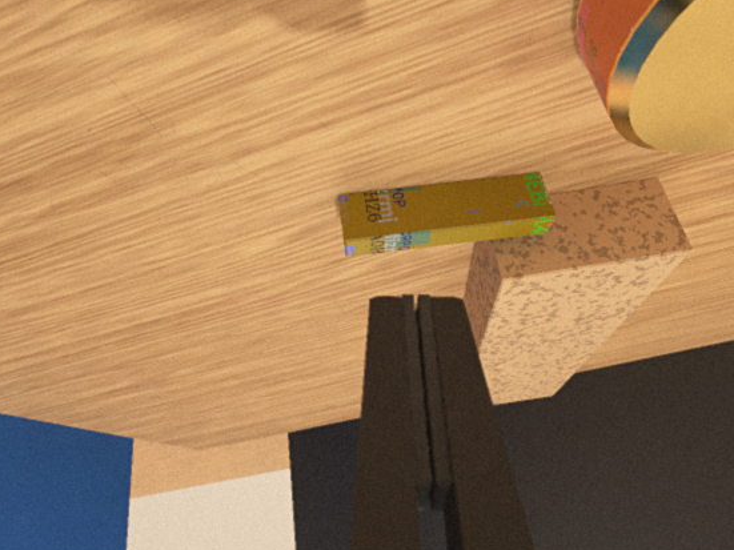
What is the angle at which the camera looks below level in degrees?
about 27°
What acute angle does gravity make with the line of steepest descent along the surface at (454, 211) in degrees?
about 0°
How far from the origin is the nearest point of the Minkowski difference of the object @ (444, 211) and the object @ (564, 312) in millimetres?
about 6 mm
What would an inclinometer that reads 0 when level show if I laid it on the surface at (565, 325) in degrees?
about 0°
